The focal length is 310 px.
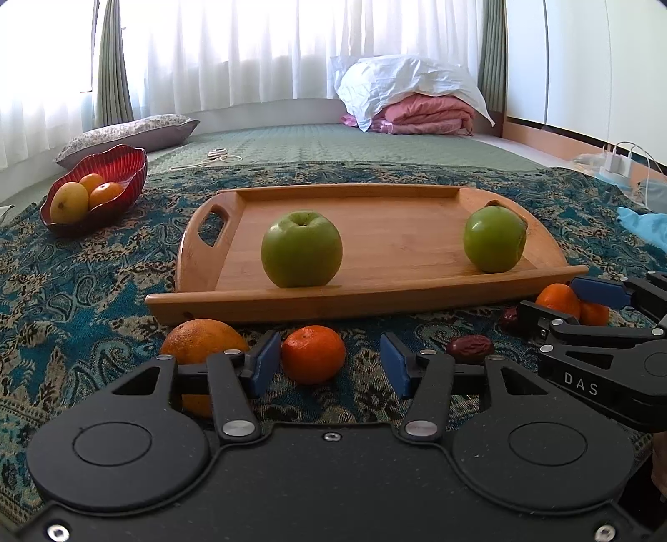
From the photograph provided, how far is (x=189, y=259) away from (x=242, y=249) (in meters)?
0.07

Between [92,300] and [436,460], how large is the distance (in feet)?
0.97

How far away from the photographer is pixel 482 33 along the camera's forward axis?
1338 mm

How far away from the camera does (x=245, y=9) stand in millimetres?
1211

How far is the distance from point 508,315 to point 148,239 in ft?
1.22

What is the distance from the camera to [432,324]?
0.687ft

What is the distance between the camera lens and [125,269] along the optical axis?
26.4 cm

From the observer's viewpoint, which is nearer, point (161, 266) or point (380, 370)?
point (380, 370)

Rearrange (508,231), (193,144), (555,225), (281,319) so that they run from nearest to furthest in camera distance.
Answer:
(281,319) → (508,231) → (555,225) → (193,144)

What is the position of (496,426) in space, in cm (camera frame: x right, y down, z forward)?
(3.7, 3.7, 5.6)

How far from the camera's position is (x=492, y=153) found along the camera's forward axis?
3.090ft

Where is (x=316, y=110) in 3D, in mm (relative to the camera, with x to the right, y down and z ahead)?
(-88, -845, 1588)

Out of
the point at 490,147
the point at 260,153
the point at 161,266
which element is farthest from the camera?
the point at 490,147

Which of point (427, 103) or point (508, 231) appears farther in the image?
point (427, 103)

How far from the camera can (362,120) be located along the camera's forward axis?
1325mm

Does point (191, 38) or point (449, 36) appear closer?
point (191, 38)

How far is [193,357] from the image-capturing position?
0.12 metres

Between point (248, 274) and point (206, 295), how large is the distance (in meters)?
0.07

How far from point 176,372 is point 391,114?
4.611 ft

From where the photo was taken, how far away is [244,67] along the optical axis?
139.7 centimetres

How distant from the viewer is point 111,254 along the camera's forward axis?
29.5 cm

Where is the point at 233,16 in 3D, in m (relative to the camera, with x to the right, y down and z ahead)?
(-0.532, -1.325, 1.224)

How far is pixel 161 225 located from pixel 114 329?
7.51 inches
